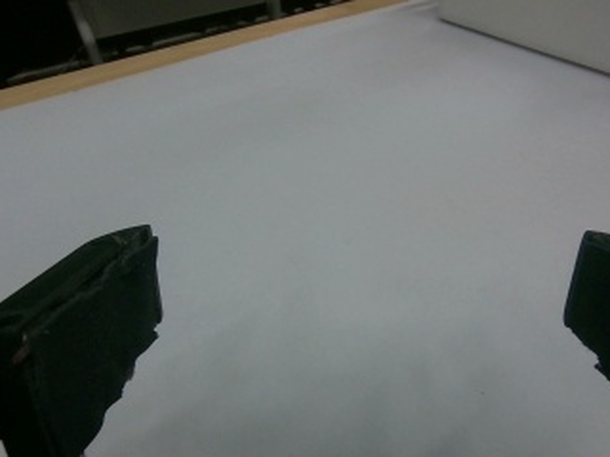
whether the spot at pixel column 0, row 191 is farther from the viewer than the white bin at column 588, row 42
no

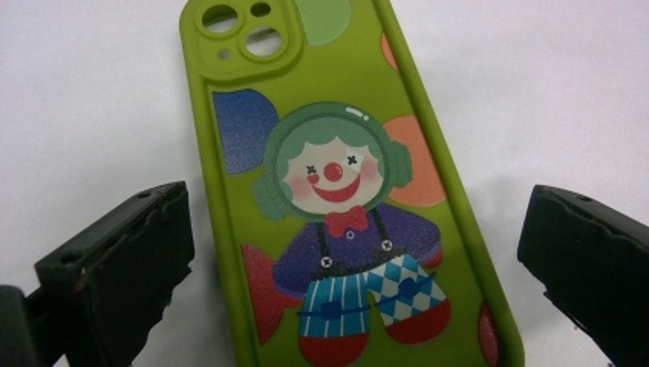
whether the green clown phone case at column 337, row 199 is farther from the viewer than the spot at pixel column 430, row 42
no

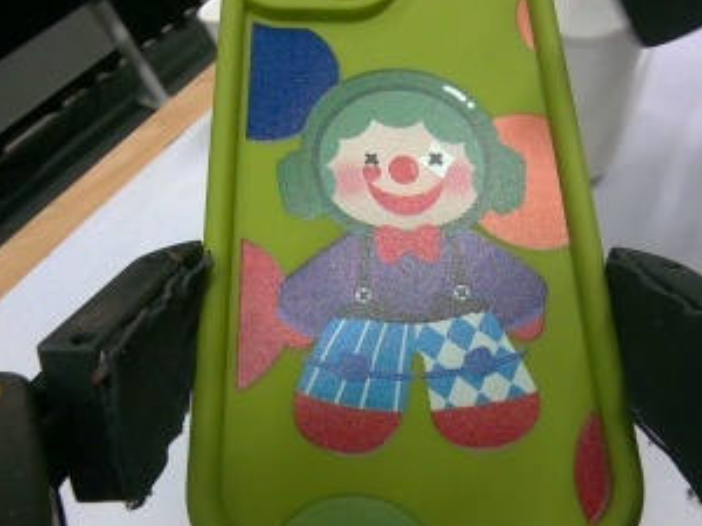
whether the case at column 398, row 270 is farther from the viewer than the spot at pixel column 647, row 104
no

